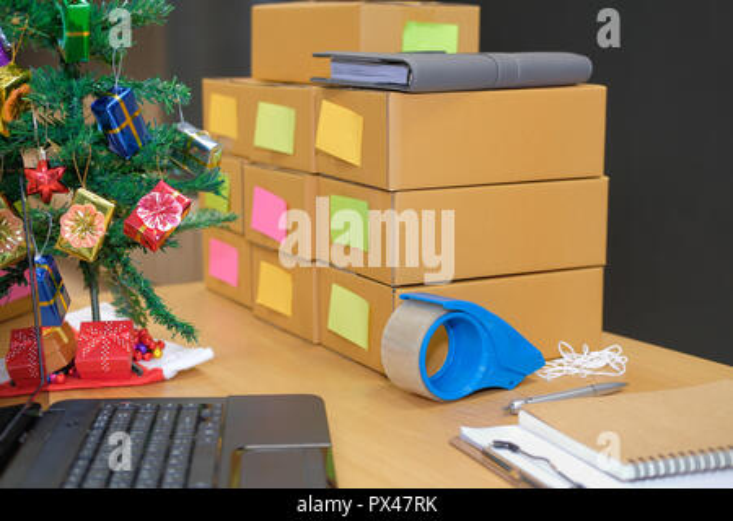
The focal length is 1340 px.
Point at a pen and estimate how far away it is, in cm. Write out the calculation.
Position in the image: (566, 394)
Opposite edges: (505, 407), (624, 385)
Span in pixels = √((624 - 505)² + (407 - 385)²) = 121 px
Physical span ≈ 12.4 cm
Depth = focal length · physical span / span in pixels = 1340 · 12.4 / 121 = 137.3 cm
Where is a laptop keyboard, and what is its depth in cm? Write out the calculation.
Position in the image: (149, 446)
Opposite edges: (75, 459), (220, 433)
Span in pixels = √((220 - 75)² + (459 - 433)²) = 147 px
Physical span ≈ 13.0 cm
Depth = focal length · physical span / span in pixels = 1340 · 13.0 / 147 = 118.5 cm
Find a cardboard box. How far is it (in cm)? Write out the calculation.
Position in the image: (460, 137)
Opposite edges: (316, 140), (603, 134)
Span in pixels = √((603 - 316)² + (140 - 134)²) = 287 px
Physical span ≈ 30.8 cm
Depth = focal length · physical span / span in pixels = 1340 · 30.8 / 287 = 143.8 cm
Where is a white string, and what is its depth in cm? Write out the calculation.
Position in the image: (585, 362)
Opposite edges: (536, 373), (627, 359)
Span in pixels = √((627 - 536)² + (373 - 359)²) = 92 px
Physical span ≈ 10.3 cm
Depth = focal length · physical span / span in pixels = 1340 · 10.3 / 92 = 150.0 cm
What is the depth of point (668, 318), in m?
1.875
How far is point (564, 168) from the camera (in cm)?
148.6
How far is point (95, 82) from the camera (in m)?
1.388
